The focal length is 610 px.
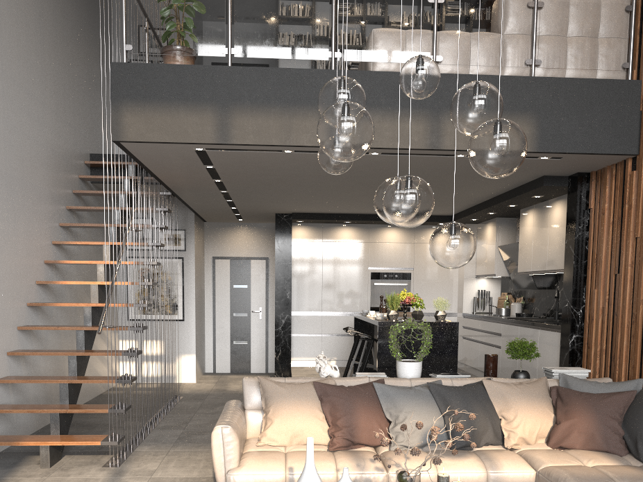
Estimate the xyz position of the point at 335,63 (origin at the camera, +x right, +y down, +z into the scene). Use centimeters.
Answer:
(21, -254, 945)

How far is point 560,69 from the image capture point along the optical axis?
5415 millimetres

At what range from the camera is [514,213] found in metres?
8.37

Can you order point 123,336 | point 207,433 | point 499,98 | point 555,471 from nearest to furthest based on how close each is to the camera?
point 499,98
point 555,471
point 207,433
point 123,336

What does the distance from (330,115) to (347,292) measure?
739 cm

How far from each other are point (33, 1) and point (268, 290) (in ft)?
18.3

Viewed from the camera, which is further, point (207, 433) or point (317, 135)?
point (207, 433)

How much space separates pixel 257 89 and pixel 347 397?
2.56 metres

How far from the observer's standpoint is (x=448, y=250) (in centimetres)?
306

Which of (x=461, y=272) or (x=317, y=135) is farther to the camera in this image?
(x=461, y=272)

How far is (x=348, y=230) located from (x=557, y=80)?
4.95 metres

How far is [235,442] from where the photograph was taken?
12.2 feet

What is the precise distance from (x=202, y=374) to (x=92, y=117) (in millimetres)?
4345

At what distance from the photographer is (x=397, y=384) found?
15.0 ft

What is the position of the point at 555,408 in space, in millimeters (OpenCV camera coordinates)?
(1820, 1294, 4583)

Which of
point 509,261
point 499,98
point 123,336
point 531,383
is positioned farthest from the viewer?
point 123,336

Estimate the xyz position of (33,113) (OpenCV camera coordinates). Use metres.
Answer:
(-2.93, -1.28, 6.50)

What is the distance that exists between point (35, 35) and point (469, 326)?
668cm

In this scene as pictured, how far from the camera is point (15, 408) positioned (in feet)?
16.5

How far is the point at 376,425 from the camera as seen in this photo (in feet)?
13.6

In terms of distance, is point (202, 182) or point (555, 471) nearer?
point (555, 471)

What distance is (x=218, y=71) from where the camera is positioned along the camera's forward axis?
511 centimetres

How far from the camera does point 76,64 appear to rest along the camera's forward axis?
794 centimetres
